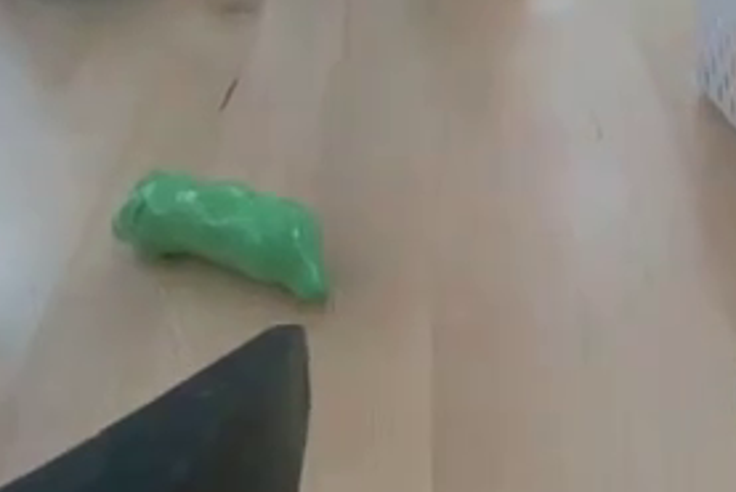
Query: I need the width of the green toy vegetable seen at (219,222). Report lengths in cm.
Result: 2.8cm
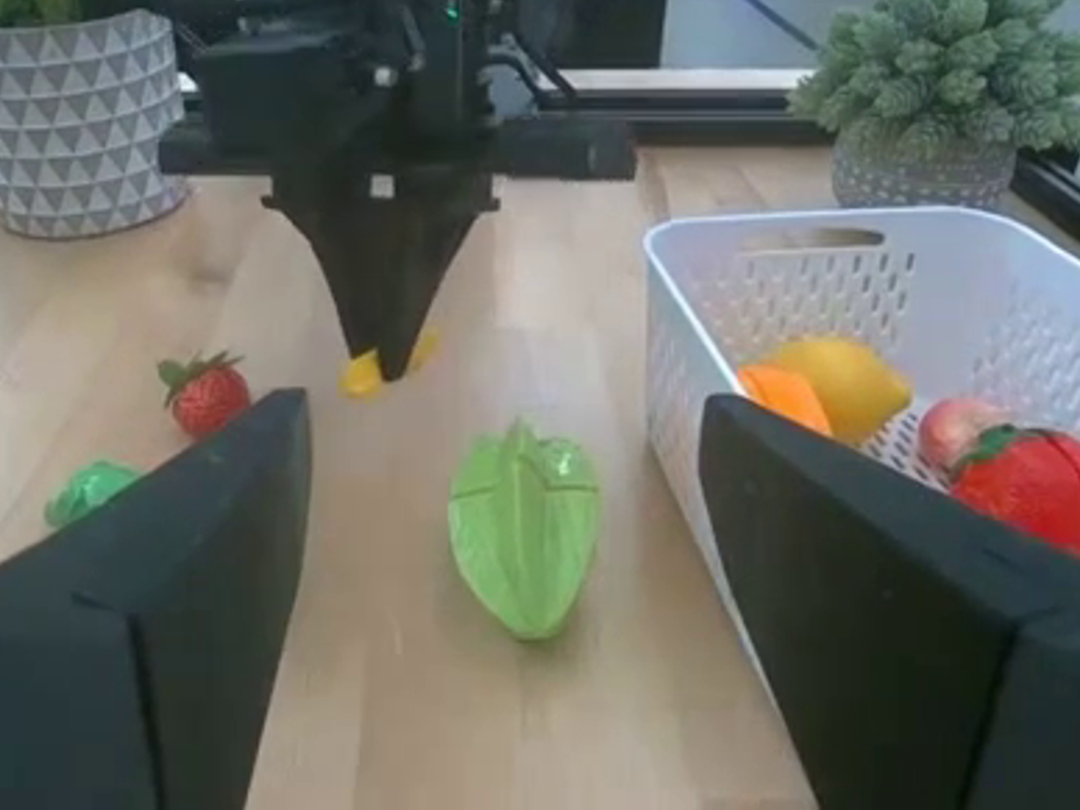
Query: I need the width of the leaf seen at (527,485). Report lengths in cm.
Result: 4.8cm
